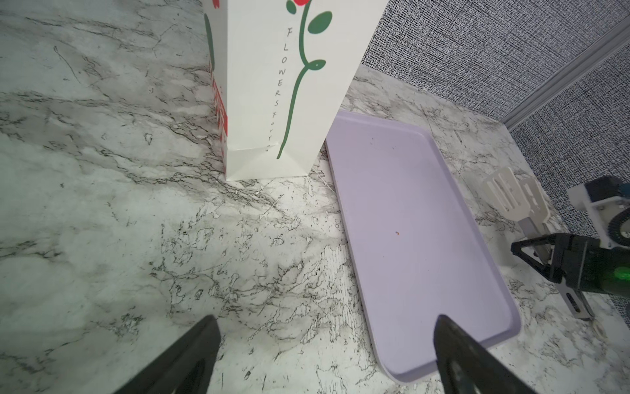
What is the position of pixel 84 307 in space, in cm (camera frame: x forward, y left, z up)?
(17.4, 19.0, -7.8)

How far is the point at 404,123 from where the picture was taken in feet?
1.506

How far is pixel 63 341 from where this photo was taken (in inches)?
6.41

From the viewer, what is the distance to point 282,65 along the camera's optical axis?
0.577 feet

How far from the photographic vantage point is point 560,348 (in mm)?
353

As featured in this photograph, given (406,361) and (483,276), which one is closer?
(406,361)

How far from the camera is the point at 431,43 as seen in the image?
1.834ft

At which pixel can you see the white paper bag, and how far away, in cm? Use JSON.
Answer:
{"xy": [272, 85], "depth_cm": 18.7}

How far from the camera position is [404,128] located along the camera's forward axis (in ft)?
1.522

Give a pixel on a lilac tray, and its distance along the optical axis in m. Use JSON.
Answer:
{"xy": [409, 221], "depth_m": 0.350}

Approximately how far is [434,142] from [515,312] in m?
0.311

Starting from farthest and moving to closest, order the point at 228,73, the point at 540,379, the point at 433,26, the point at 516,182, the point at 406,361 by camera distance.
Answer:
the point at 433,26
the point at 516,182
the point at 540,379
the point at 406,361
the point at 228,73

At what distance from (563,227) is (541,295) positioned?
0.284m

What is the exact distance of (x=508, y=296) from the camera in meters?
0.348

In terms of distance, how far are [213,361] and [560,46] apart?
949mm

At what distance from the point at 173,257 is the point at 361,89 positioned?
1.487 ft

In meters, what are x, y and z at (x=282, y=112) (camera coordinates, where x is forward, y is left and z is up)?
(0.214, 0.040, 0.080)

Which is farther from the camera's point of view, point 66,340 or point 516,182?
point 516,182

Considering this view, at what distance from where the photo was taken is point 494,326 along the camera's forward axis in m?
0.319
